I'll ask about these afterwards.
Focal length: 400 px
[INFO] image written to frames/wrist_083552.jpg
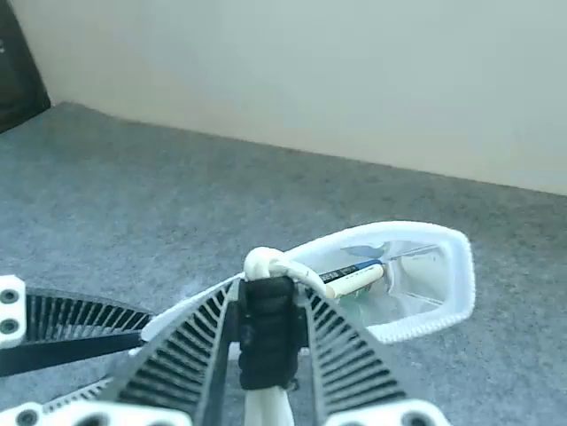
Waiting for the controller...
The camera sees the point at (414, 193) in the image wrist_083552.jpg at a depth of 43.6 centimeters.
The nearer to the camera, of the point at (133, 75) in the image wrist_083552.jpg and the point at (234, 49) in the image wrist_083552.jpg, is the point at (234, 49) in the image wrist_083552.jpg.
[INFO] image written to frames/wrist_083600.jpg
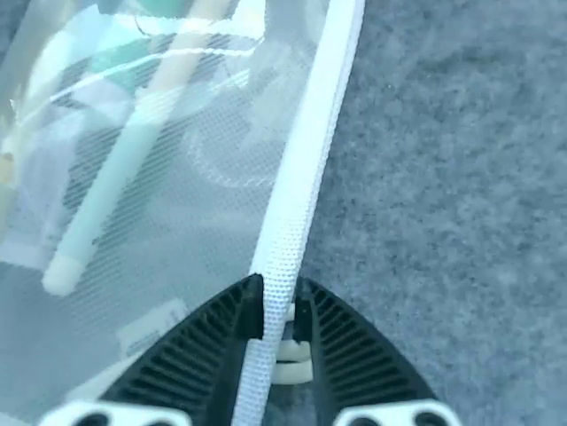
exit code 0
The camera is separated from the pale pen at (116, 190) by 14.8 centimeters.
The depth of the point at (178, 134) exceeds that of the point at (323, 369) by 6.2 centimeters.
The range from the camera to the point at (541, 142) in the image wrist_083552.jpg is 40.3 centimeters.
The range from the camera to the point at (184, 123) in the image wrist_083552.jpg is 59.1 centimeters.
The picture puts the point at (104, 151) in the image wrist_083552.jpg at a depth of 55.8 centimeters.
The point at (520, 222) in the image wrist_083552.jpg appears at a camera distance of 39.1 centimeters.
